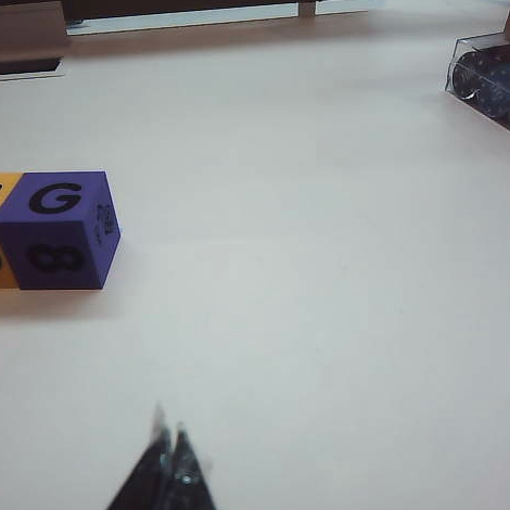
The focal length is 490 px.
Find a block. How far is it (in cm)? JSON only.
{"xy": [55, 225], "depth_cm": 26.7}
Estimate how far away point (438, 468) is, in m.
0.204
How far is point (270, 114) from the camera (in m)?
0.467
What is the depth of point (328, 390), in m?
0.235
